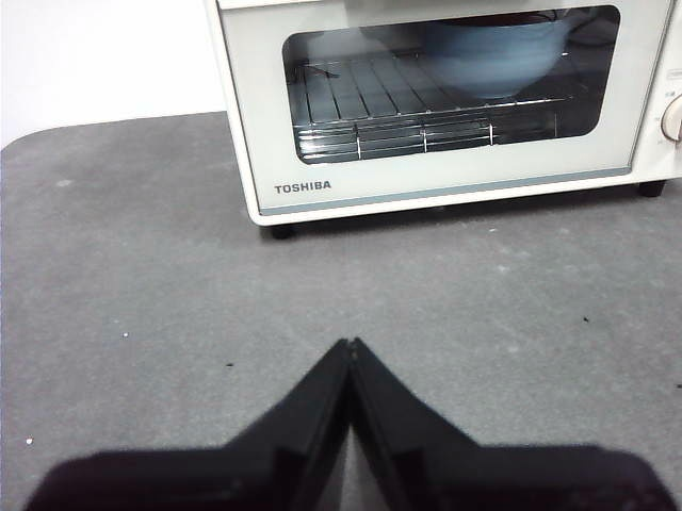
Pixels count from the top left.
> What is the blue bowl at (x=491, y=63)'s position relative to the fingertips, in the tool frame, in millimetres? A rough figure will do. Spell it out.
Ninety-four millimetres to the right, seventy-eight millimetres up, two hundred forty-two millimetres forward.
